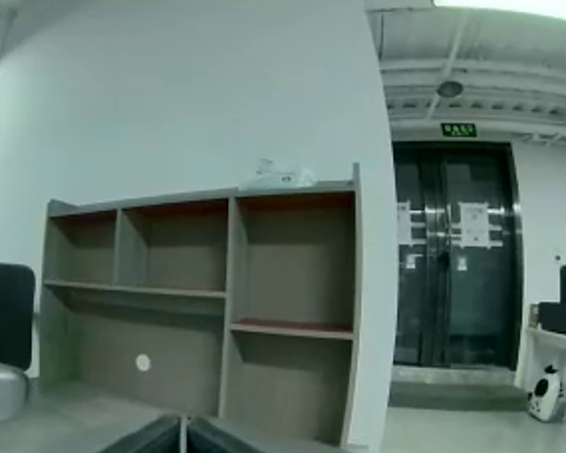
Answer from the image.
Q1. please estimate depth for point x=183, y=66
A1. About 876 mm.

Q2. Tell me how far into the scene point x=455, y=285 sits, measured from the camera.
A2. About 3041 mm.

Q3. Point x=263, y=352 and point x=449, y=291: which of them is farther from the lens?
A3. Point x=449, y=291.

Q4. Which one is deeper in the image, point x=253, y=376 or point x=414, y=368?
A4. Point x=414, y=368.

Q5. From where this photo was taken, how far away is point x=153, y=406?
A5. About 668 mm.

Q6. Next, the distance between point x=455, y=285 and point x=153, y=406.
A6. About 3192 mm.

